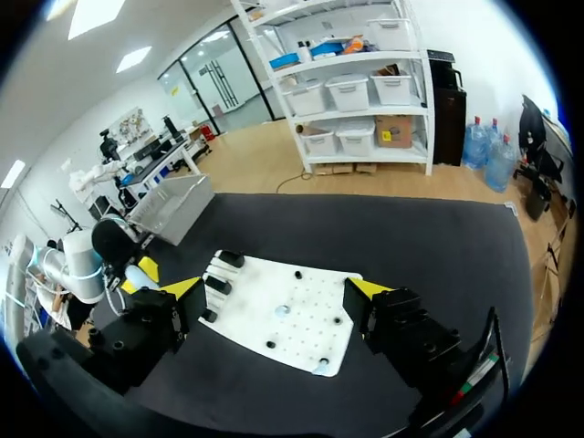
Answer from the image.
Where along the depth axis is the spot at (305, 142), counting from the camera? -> 5.4 feet
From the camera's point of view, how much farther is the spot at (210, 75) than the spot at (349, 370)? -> 9.5 feet
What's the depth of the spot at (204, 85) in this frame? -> 10.7 feet
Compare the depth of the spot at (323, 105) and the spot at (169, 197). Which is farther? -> The spot at (323, 105)
